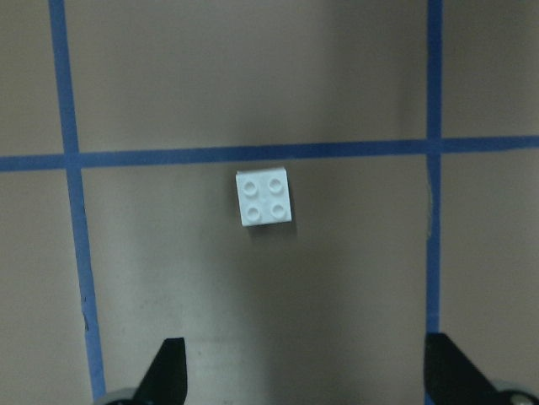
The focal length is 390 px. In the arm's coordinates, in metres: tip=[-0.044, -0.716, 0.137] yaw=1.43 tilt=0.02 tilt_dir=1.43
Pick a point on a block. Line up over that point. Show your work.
Block: at (265, 199)
Spot straight below the gripper: (287, 268)
Offset right in the picture ≈ -0.013 m
Offset up in the picture ≈ 0.052 m
Picture right, in the arm's axes = (cos(yaw), sin(yaw)) = (cos(1.43), sin(1.43)) = (0.140, 0.990)
Picture up, in the arm's axes = (-sin(yaw), cos(yaw)) = (-0.990, 0.140)
Move = offset right × picture right + offset up × picture up = -0.013 × (0.140, 0.990) + 0.052 × (-0.990, 0.140) = (-0.053, -0.006) m
Target = tip + move = (-0.044, -0.716) + (-0.053, -0.006) = (-0.097, -0.722) m
Distance to move = √((-0.053)² + (-0.006)²) = 0.053 m
Lined up to begin with (within 0.02 m)? 0.053 ≥ 0.02, so no
